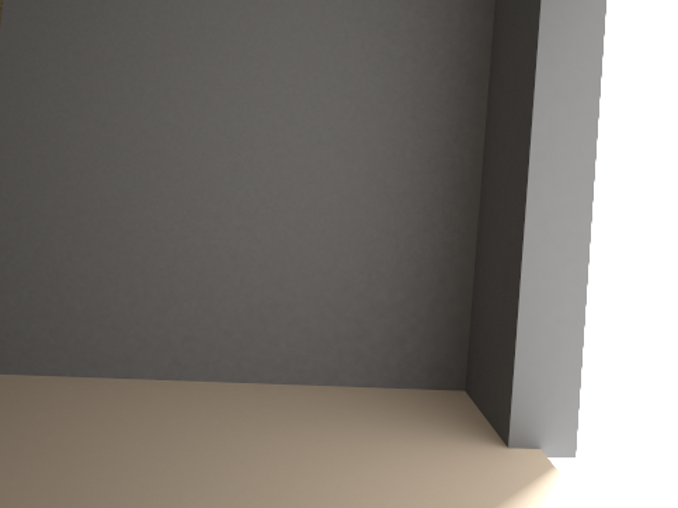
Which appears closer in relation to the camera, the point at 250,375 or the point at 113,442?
the point at 113,442

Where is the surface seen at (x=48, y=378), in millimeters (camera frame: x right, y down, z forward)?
(-1300, 522, 5902)

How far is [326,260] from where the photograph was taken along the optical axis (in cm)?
601

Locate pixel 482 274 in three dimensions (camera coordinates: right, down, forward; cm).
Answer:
(68, 9, 598)

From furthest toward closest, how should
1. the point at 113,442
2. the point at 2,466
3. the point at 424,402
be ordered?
the point at 424,402 → the point at 113,442 → the point at 2,466

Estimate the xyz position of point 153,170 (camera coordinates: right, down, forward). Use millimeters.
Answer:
(-861, -380, 5807)

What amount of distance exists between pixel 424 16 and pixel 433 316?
1.43 m

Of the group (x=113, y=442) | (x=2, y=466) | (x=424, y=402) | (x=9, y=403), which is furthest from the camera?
(x=424, y=402)

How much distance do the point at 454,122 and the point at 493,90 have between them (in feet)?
0.83

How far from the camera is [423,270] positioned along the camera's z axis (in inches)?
240

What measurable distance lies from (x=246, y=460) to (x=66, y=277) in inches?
52.2

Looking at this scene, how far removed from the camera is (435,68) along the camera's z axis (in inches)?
232

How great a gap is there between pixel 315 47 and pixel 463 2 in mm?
765

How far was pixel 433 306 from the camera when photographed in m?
6.13

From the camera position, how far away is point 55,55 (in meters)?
5.64

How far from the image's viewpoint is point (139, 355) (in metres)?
5.97

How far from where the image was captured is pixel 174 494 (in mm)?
4757

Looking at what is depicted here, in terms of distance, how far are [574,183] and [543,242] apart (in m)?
0.28

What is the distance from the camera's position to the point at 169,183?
229 inches

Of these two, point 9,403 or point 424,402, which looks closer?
point 9,403

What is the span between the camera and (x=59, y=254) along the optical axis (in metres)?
5.82

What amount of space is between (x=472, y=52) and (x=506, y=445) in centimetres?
176

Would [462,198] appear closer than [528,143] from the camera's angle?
No
